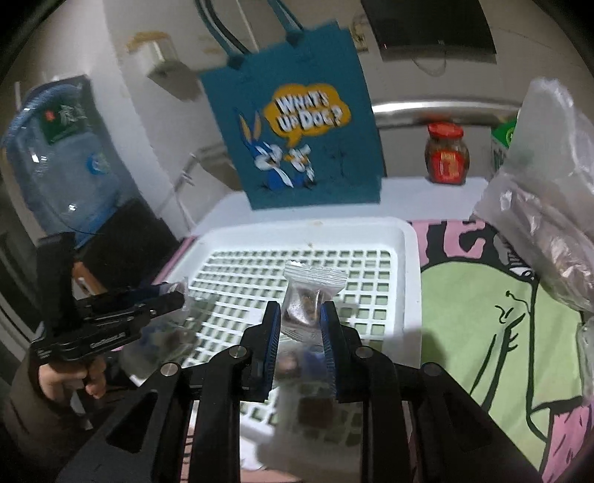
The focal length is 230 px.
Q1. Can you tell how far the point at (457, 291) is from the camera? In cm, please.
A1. 18.5 cm

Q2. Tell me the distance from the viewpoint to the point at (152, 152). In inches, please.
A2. 15.9 in

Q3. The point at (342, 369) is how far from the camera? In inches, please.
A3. 2.8 in

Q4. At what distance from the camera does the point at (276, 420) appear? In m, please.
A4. 0.141 m

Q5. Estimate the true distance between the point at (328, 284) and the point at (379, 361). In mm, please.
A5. 71 mm

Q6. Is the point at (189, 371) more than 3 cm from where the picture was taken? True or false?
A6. True

